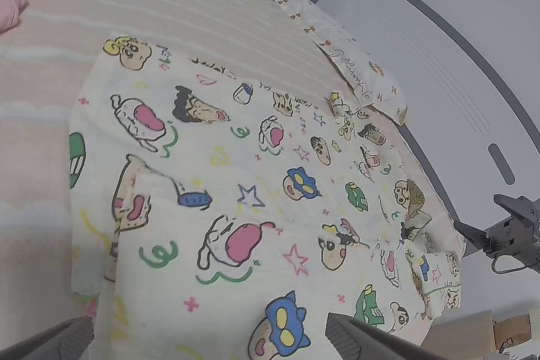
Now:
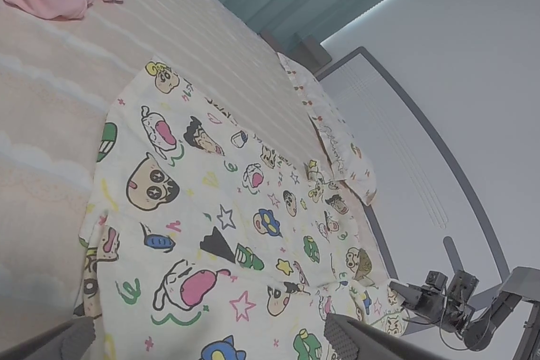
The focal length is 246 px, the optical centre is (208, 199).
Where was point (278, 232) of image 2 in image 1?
[315, 192]
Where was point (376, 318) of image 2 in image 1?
[440, 258]
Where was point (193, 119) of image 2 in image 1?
[179, 89]
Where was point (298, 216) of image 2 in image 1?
[333, 163]
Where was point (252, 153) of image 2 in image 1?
[263, 106]
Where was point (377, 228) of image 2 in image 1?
[417, 147]
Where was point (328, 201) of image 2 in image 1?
[361, 134]
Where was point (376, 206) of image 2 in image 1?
[409, 123]
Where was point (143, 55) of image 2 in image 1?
[100, 35]
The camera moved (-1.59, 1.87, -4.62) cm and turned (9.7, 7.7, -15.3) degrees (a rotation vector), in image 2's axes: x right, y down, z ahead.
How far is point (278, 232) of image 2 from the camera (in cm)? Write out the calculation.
Same point in image 1: (315, 192)
Lens distortion: small
With the camera's turn undone = (315, 192) rotated by (-9.7, -7.7, 15.3) degrees = (272, 256)
Shift in y = 256 - 232 = 24 px
Pixels from centre = 256 - 199 = 57 px
Depth = (focal length × move down - pixels from centre × move ahead) / shift = (246 × 1.87 - 57 × (-4.62)) / 24 = (460.02 - (-263.34)) / 24 = 723.36 / 24 = 30.1 cm
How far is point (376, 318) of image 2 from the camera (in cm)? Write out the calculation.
Same point in image 1: (440, 258)
Lens distortion: too large to triangulate
Depth by eye ≈ 33.0 cm
